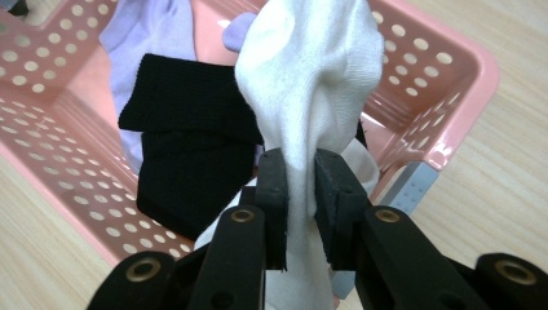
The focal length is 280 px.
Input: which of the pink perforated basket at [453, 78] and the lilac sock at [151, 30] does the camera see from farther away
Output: the lilac sock
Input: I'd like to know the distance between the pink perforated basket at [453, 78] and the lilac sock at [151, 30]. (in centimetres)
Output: 24.5cm
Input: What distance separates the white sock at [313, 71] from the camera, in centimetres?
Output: 9.1cm
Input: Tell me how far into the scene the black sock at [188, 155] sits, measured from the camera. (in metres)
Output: 0.208m
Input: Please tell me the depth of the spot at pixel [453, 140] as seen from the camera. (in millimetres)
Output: 138mm
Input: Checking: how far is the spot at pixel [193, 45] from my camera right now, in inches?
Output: 9.9in
